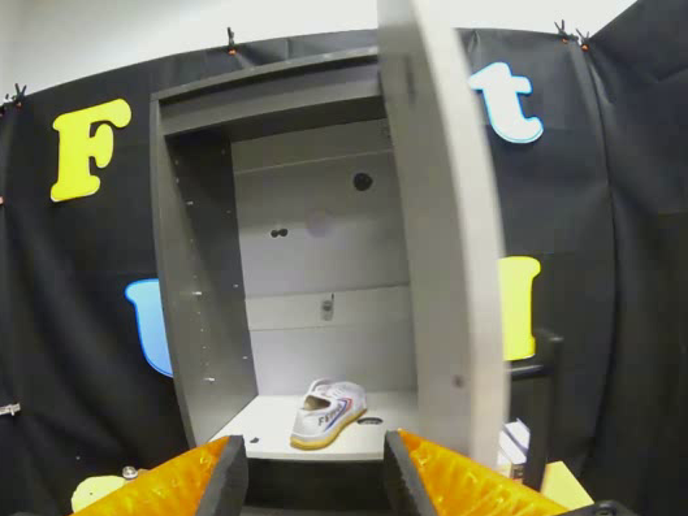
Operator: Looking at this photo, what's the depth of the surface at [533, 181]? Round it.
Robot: roughly 103 centimetres
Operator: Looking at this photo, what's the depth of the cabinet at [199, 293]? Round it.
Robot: roughly 63 centimetres
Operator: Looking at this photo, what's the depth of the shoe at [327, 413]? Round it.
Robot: roughly 60 centimetres
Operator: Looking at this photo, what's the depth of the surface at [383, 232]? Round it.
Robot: roughly 79 centimetres
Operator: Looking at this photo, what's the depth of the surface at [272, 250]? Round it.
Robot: roughly 82 centimetres
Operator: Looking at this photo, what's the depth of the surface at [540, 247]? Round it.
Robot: roughly 103 centimetres
